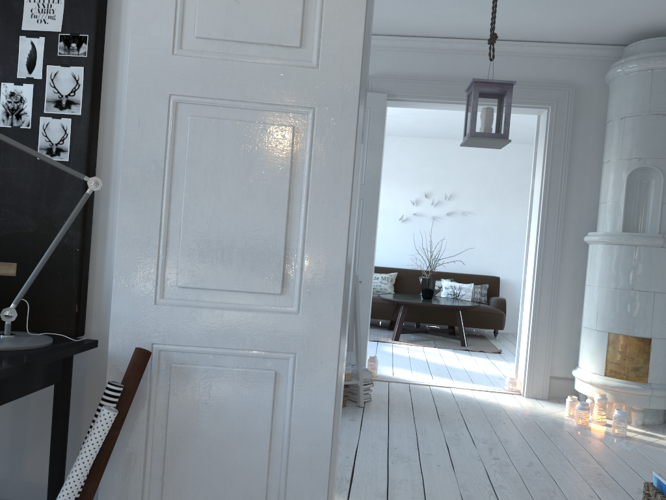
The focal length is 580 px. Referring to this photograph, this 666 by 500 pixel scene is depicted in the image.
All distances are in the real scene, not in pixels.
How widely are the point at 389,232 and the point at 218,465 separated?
7211 mm

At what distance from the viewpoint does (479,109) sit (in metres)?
3.04

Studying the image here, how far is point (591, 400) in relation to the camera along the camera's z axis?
4.22 meters

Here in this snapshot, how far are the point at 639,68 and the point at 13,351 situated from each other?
14.0ft

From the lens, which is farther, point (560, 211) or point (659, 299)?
point (560, 211)

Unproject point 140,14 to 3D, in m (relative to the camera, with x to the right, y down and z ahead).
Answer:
(-0.55, -0.70, 1.64)

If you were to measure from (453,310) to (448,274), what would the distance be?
34.4 inches

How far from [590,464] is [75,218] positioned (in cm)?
291

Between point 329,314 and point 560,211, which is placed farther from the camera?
point 560,211

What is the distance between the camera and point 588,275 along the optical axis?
4.35 metres

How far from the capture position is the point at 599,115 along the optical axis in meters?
4.59

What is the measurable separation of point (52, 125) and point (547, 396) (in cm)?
411

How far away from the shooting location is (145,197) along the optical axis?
1.66 meters

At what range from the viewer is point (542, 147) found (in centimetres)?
466

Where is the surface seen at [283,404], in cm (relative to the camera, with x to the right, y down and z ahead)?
(-15, 43, 170)

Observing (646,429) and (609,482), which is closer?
(609,482)

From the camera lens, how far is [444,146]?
28.3ft

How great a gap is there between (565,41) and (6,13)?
4010 millimetres

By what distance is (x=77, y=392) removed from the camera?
186 centimetres

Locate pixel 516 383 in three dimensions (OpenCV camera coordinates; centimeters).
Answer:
(152, 102, 478)

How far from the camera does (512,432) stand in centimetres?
366

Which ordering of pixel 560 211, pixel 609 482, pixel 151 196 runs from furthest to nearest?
pixel 560 211
pixel 609 482
pixel 151 196

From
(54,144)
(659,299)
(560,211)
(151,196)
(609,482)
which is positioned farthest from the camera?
(560,211)
